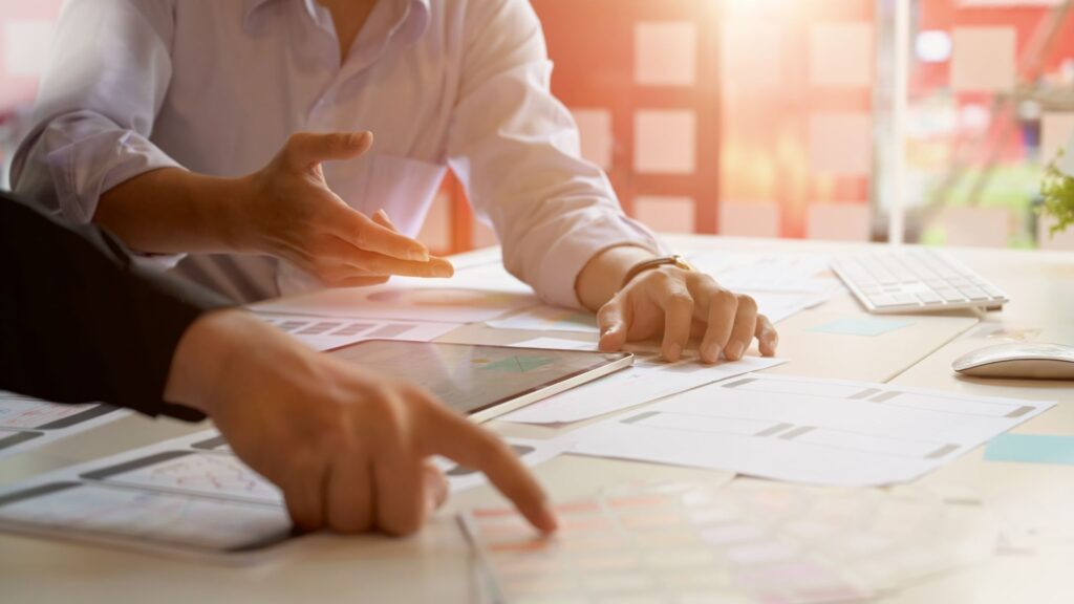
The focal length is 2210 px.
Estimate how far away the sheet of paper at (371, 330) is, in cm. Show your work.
Endpoints: (260, 315), (458, 326)
Real size: about 12.0 cm
Size in pixels = sqrt((458 - 260)^2 + (326 - 315)^2) = 198 px
Depth = focal length * real size / size in pixels = 2210 * 12.0 / 198 = 133.9 cm
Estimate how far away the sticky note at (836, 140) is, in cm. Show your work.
Endpoints: (840, 112), (840, 175)
Real size: about 8.2 cm
Size in pixels = 175 - 112 = 63 px
Depth = focal length * real size / size in pixels = 2210 * 8.2 / 63 = 287.7 cm
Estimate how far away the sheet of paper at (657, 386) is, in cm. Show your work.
Endpoints: (502, 419), (782, 359)
Real size: about 13.6 cm
Size in pixels = sqrt((782 - 502)^2 + (419 - 359)^2) = 286 px
Depth = focal length * real size / size in pixels = 2210 * 13.6 / 286 = 105.1 cm
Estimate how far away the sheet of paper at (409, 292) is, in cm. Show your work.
Endpoints: (261, 313), (509, 275)
Real size: about 17.8 cm
Size in pixels = sqrt((509 - 261)^2 + (313 - 275)^2) = 251 px
Depth = focal length * real size / size in pixels = 2210 * 17.8 / 251 = 156.7 cm
